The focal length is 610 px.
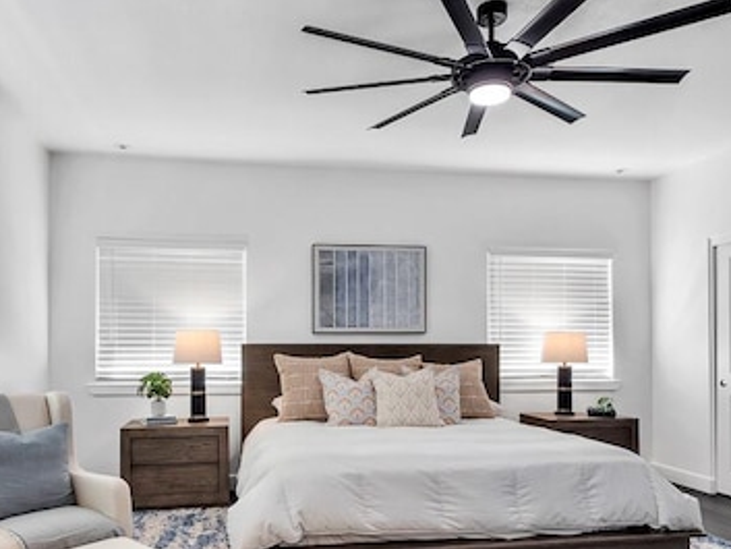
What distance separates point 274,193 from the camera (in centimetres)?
511

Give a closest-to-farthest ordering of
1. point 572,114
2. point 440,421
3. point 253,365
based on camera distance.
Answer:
point 572,114, point 440,421, point 253,365

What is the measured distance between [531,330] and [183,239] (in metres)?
3.04

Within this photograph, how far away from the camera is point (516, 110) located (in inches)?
161

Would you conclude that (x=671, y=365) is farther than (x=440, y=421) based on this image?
Yes

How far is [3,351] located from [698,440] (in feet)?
17.0

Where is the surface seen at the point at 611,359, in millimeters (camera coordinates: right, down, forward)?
(2189, 785, 5501)

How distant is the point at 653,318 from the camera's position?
558 cm

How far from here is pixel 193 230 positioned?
194 inches

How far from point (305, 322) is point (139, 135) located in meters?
1.83

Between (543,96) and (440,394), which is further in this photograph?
(440,394)

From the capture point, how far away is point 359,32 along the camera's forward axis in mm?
3144

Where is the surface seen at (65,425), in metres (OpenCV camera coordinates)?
(-1.43, 0.72, 2.78)

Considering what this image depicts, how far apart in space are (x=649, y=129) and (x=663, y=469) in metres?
2.84

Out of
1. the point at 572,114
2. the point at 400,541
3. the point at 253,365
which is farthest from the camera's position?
the point at 253,365

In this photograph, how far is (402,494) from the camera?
8.54 ft

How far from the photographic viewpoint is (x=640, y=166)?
5.38 meters

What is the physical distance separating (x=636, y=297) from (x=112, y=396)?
457 cm

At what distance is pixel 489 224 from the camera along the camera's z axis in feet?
17.9

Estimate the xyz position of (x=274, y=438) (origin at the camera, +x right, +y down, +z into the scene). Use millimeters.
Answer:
(-533, 961, 3448)

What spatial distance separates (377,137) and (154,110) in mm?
1518

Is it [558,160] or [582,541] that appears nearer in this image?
[582,541]

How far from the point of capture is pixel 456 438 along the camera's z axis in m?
3.35
